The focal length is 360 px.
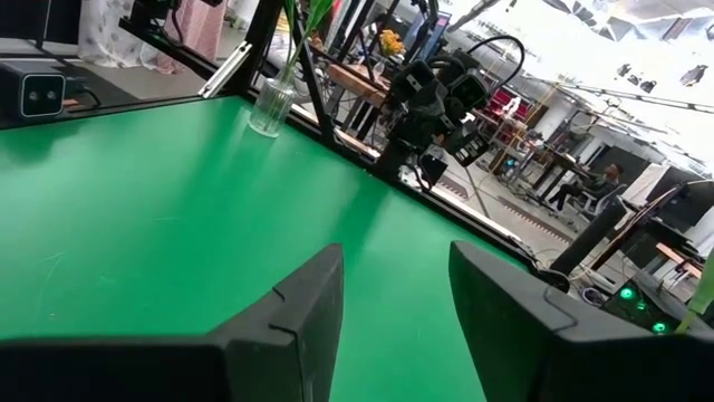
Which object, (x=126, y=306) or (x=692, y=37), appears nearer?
(x=126, y=306)

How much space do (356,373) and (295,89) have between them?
499mm

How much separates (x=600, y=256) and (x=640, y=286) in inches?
34.98

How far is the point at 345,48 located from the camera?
2.16 meters

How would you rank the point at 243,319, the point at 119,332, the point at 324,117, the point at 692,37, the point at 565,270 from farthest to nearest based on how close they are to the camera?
the point at 692,37
the point at 565,270
the point at 324,117
the point at 119,332
the point at 243,319

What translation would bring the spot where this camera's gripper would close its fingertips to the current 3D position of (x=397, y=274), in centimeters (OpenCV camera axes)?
(4.5, 8.5, 37.2)

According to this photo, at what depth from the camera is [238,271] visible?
34.0cm

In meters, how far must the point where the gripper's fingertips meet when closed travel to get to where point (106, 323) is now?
0.23

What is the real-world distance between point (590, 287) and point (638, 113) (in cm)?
311.7

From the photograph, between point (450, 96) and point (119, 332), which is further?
point (450, 96)

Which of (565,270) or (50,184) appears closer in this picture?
(50,184)

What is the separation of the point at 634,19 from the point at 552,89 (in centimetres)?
123.9

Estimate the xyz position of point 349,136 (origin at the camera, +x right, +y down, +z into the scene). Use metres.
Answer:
(-0.014, -0.147, 0.905)

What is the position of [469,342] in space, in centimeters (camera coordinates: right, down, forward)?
(2.9, 3.7, 9.2)

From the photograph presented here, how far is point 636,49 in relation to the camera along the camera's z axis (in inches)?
198.84

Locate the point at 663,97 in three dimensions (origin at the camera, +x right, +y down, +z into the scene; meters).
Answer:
(4.227, -1.347, 4.941)

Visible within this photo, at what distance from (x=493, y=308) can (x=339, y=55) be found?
224.7cm

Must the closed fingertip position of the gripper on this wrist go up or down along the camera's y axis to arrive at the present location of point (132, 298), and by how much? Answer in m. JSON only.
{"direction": "down", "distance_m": 0.057}

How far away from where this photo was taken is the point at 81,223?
0.30 meters

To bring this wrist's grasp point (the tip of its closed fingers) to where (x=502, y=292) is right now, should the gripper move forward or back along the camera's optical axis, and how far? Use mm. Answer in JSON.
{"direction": "back", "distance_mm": 35}

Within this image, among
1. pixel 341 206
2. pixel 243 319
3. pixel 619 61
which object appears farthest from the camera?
pixel 619 61

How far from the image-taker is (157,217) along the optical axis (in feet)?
1.14

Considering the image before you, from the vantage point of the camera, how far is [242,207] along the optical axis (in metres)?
0.43

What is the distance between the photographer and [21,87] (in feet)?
1.12

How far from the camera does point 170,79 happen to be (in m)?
2.96

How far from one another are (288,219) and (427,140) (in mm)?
374

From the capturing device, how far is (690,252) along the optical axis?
3.19 metres
